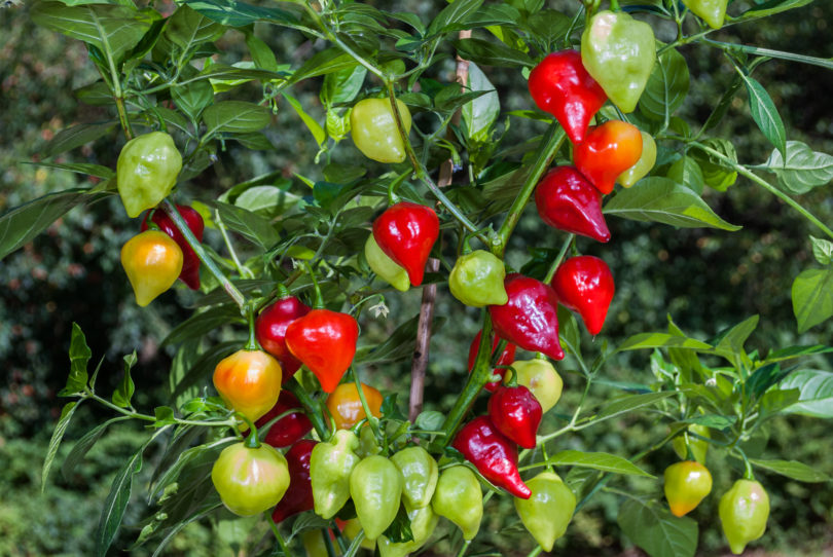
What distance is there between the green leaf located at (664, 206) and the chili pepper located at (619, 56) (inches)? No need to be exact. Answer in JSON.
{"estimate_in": 3}
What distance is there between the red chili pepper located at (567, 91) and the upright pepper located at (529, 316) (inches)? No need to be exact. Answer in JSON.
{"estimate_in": 3}
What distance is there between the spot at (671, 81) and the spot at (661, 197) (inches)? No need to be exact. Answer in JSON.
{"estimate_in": 2}
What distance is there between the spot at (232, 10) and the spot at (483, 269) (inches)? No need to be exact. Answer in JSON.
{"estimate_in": 4}
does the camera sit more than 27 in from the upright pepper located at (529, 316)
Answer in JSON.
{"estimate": false}
